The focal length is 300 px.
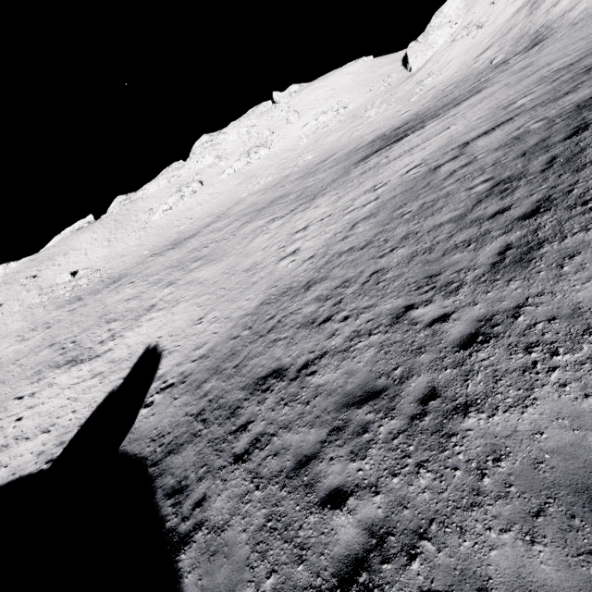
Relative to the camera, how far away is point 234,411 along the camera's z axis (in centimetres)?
949

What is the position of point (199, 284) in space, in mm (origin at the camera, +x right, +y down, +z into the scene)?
(-8378, -1002, 25656)

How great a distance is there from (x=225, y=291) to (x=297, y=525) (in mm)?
17439

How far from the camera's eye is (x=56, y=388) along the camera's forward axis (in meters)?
22.3

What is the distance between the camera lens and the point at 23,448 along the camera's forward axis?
17703 mm

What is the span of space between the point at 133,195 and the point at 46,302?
119ft

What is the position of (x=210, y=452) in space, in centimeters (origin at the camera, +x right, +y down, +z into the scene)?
(-246, 451, 852)

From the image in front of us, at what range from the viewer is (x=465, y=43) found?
144 feet

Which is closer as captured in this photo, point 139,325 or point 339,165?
point 139,325

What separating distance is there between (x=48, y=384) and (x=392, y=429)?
1116 inches

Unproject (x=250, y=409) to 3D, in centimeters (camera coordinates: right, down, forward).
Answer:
(-139, 344, 898)

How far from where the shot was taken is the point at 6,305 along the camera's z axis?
46219 millimetres

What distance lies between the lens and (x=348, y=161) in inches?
1255

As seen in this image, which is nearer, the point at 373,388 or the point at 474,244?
the point at 373,388

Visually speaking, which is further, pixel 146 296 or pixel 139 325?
pixel 146 296

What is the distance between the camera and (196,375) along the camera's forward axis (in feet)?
46.5

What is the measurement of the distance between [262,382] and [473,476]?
6821mm

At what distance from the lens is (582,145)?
26.9ft

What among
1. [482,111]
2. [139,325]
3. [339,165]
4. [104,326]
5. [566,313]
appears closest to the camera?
[566,313]

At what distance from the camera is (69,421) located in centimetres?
1794

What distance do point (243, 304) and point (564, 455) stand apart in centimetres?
1546

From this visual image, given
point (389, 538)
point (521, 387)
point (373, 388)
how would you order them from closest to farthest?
point (389, 538) < point (521, 387) < point (373, 388)

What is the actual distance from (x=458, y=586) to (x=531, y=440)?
1900mm
